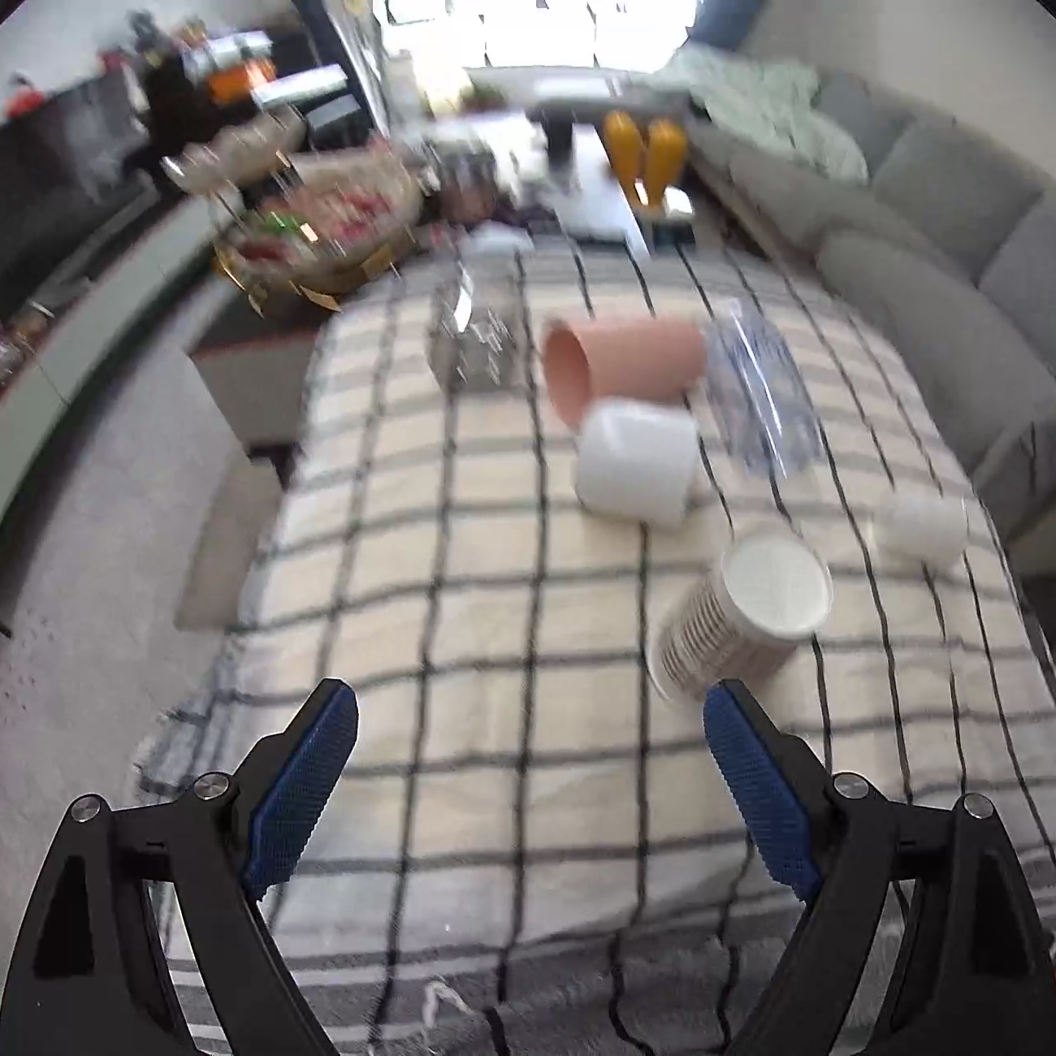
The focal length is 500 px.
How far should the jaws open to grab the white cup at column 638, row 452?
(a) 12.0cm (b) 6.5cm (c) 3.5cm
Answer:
(b) 6.5cm
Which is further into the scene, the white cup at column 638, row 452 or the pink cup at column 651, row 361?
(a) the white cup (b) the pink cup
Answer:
(b) the pink cup
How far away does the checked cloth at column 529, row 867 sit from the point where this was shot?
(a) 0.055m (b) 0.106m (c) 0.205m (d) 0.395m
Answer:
(c) 0.205m
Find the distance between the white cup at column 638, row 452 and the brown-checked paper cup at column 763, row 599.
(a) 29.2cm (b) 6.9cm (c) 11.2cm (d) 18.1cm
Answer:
(c) 11.2cm
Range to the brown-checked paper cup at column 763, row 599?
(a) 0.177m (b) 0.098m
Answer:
(a) 0.177m
